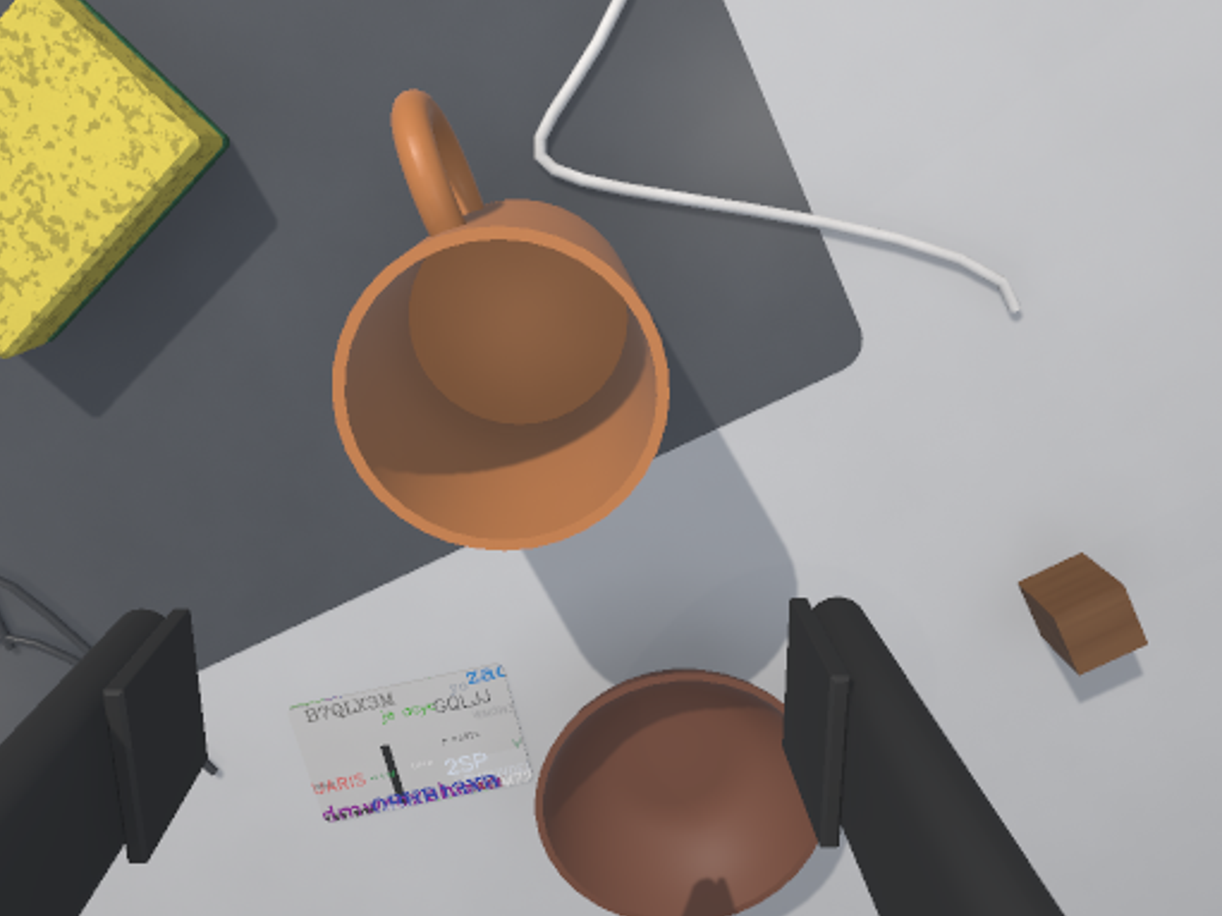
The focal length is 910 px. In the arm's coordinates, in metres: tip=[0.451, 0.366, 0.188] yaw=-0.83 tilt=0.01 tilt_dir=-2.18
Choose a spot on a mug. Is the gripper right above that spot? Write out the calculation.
Mug: pixel (496, 362)
Where the gripper would land: (532, 354)
Offset right in the image ~ -0.012 m
Offset up in the image ~ -0.003 m
Image right, in the arm's axes = (cos(yaw), sin(yaw)) = (cos(-0.83), sin(-0.83)) = (0.675, -0.738)
Image up, in the arm's axes = (-sin(yaw), cos(yaw)) = (0.738, 0.675)
Move = offset right * image right + offset up * image up = -0.012 * (0.675, -0.738) + (-0.003) * (0.738, 0.675) = (-0.010, 0.007) m
New position = tip + move = (0.451, 0.366) + (-0.010, 0.007) = (0.441, 0.373) m
Length of the move = sqrt((-0.010)**2 + 0.007**2) = 0.012 m
Lined up (within 0.02 m)? 0.012 < 0.02, so yes
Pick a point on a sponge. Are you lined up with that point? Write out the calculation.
Sponge: pixel (34, 173)
Where the gripper would land: (532, 354)
Offset right in the image ~ -0.147 m
Offset up in the image ~ 0.064 m
Image right, in the arm's axes = (cos(yaw), sin(yaw)) = (cos(-0.83), sin(-0.83)) = (0.675, -0.738)
Image up, in the arm's axes = (-sin(yaw), cos(yaw)) = (0.738, 0.675)
Move = offset right * image right + offset up * image up = -0.147 * (0.675, -0.738) + 0.064 * (0.738, 0.675) = (-0.052, 0.152) m
New position = tip + move = (0.451, 0.366) + (-0.052, 0.152) = (0.399, 0.518) m
Length of the move = sqrt((-0.052)**2 + 0.152**2) = 0.161 m
Lined up (within 0.02 m)? 0.161 >= 0.02, so no
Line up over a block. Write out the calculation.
Block: pixel (1082, 613)
Where the gripper would land: (532, 354)
Offset right in the image ~ 0.193 m
Offset up in the image ~ -0.093 m
Image right, in the arm's axes = (cos(yaw), sin(yaw)) = (cos(-0.83), sin(-0.83)) = (0.675, -0.738)
Image up, in the arm's axes = (-sin(yaw), cos(yaw)) = (0.738, 0.675)
Move = offset right * image right + offset up * image up = 0.193 * (0.675, -0.738) + (-0.093) * (0.738, 0.675) = (0.062, -0.205) m
New position = tip + move = (0.451, 0.366) + (0.062, -0.205) = (0.513, 0.161) m
Length of the move = sqrt(0.062**2 + (-0.205)**2) = 0.214 m
Lined up already (within 0.02 m)? 0.214 >= 0.02, so no
